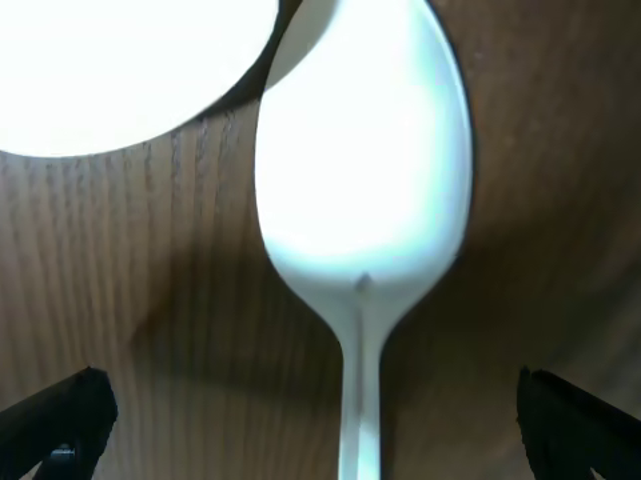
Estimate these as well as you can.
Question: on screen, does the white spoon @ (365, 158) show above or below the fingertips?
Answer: above

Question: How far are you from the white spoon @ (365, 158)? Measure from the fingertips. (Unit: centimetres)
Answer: 5.3

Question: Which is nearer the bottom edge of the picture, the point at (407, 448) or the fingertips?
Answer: the point at (407, 448)

